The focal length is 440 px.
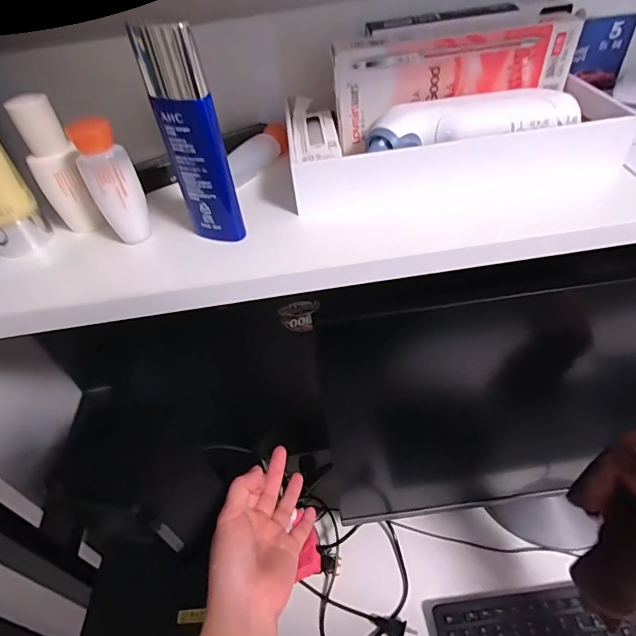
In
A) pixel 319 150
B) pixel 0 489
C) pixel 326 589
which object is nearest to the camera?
pixel 319 150

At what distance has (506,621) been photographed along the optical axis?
0.521 m

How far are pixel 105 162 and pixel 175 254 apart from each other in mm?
59

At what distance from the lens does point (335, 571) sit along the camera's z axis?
58.8cm

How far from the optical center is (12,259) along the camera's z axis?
272 mm

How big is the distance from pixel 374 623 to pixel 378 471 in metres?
0.198

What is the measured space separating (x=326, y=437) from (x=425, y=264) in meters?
0.484

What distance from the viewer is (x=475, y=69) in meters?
0.283

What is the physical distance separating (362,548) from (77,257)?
52.9cm

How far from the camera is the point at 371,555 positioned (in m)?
0.599

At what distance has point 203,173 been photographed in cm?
23.0

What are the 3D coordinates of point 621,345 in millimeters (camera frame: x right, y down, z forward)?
(532, 48, 770)

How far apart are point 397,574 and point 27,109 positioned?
0.628 meters

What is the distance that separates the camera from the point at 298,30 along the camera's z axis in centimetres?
32.9

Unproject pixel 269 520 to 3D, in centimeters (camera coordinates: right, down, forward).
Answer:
(-4.4, 18.4, 39.9)

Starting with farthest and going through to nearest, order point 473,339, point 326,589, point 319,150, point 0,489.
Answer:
point 473,339 → point 326,589 → point 0,489 → point 319,150

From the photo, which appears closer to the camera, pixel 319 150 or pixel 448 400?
pixel 319 150

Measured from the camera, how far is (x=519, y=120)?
10.70 inches

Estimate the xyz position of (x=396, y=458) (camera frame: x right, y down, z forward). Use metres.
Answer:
(0.124, 0.222, 0.696)

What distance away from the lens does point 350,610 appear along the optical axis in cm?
55.9

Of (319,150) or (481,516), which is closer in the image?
(319,150)

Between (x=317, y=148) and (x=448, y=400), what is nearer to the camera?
(x=317, y=148)

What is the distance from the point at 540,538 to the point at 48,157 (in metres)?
0.683
